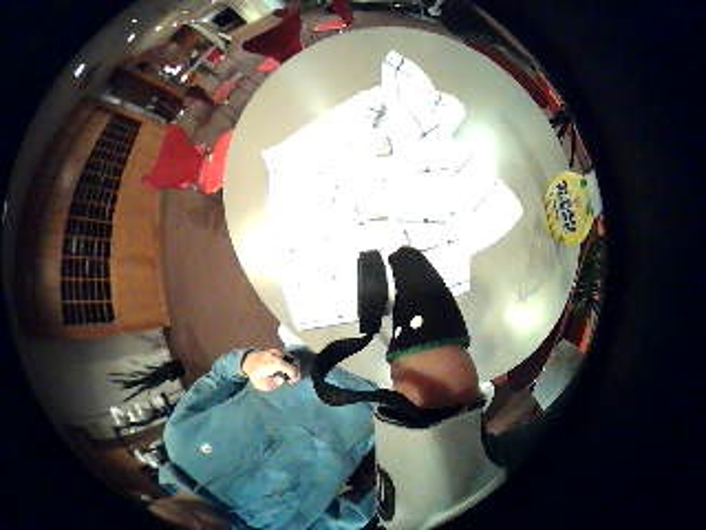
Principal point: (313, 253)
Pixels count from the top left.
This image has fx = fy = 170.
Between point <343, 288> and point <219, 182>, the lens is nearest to point <343, 288>.
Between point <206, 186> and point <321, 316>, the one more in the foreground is point <321, 316>.
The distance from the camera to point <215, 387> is 35.6cm.
